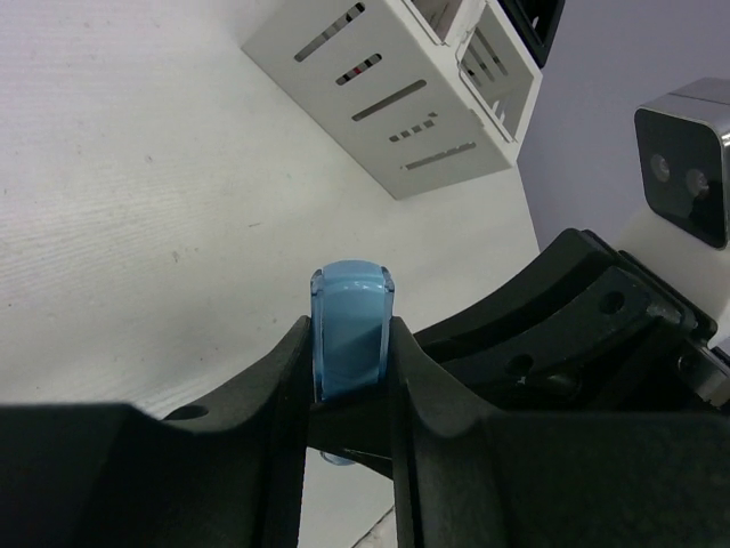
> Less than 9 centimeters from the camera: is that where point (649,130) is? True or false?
false
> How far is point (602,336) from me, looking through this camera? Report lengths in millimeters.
124 millimeters
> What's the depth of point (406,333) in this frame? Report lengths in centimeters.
13.1 centimeters
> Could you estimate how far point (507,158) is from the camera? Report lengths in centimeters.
33.2 centimeters
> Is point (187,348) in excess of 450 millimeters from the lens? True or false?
false
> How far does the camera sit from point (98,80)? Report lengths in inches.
10.7 inches
